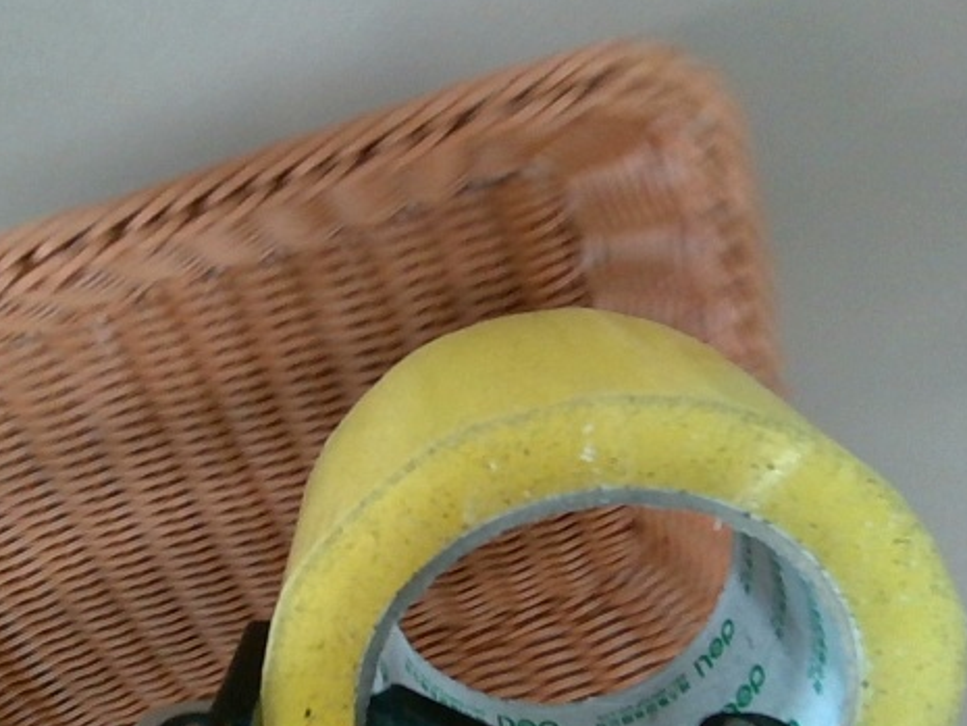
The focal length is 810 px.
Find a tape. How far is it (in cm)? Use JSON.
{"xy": [525, 419], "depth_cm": 10.9}
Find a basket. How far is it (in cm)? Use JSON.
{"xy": [7, 464], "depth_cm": 27.7}
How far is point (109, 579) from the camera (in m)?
0.30
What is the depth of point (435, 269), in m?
0.26
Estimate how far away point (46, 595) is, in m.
0.30
